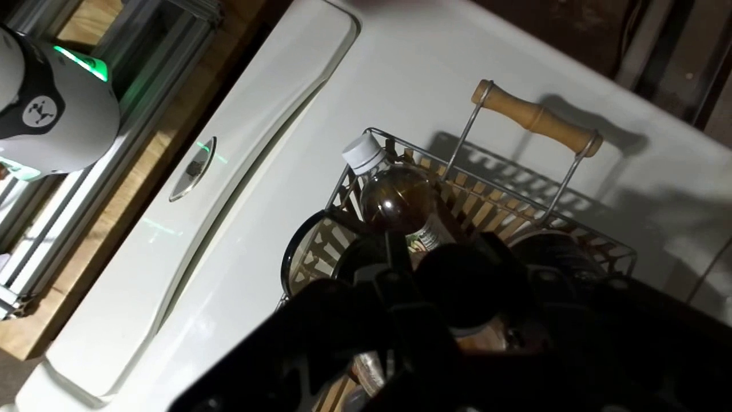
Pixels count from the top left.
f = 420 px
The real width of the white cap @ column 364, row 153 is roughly 0.030m.
